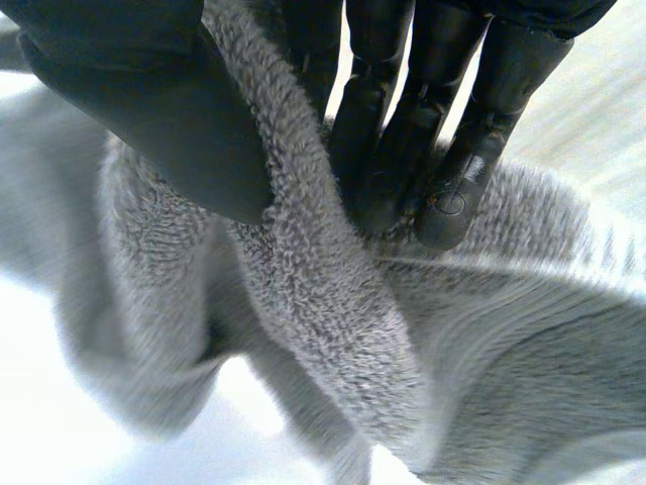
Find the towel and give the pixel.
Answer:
(323, 304)

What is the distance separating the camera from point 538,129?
597mm

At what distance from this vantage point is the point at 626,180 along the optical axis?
537 mm

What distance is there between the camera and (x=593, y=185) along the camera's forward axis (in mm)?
552

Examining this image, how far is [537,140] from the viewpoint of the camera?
1.957 feet

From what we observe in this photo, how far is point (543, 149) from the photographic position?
0.591 meters

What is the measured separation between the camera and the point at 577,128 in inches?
22.42
